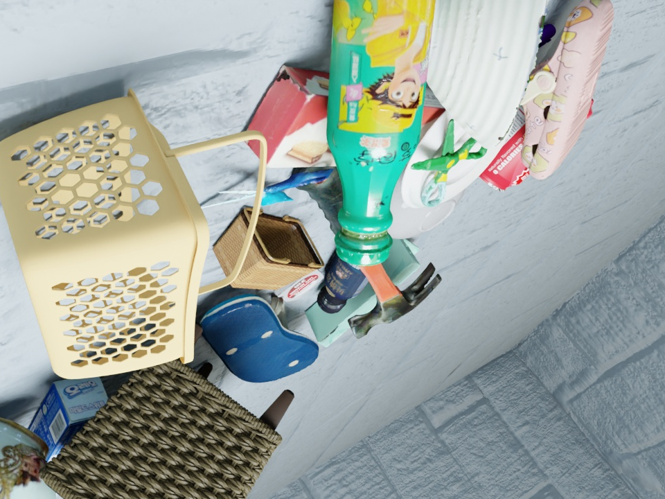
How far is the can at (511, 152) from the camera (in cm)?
76.8
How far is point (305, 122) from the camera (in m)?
0.559
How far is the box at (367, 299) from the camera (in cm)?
94.0
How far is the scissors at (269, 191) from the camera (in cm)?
56.2
